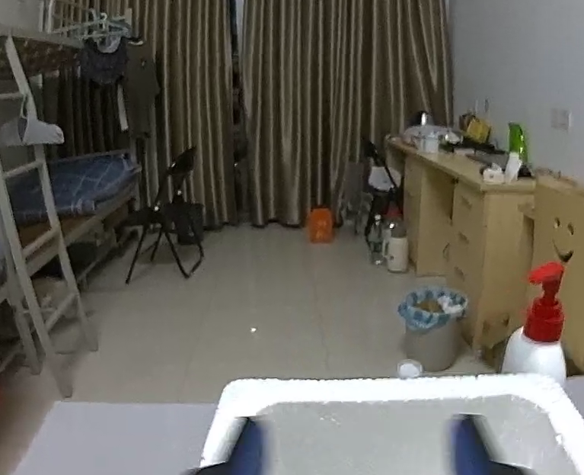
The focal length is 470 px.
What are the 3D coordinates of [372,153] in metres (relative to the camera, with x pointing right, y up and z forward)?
(0.536, 0.576, 3.133)

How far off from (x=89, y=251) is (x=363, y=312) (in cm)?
190.5

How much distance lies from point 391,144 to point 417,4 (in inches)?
50.27

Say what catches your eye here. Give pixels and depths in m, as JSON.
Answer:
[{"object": "white foam box", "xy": [392, 406], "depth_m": 0.212}]

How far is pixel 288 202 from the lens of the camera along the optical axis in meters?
3.801

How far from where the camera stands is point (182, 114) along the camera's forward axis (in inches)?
142.59

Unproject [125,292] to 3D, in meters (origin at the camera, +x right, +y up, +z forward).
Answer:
(-1.009, -0.302, 2.691)

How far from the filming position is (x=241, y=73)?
3.605m

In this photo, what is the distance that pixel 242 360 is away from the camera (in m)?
1.946

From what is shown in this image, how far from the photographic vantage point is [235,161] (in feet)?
12.821

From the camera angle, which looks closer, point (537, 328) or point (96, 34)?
point (537, 328)

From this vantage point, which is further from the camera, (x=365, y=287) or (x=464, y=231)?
(x=365, y=287)

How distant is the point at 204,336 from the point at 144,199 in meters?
1.994

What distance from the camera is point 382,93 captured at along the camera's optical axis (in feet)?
11.836

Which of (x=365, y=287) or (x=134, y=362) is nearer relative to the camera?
(x=134, y=362)

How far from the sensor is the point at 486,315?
1.799 metres

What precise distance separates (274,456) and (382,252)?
9.114 feet

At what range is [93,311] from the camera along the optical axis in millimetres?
2466
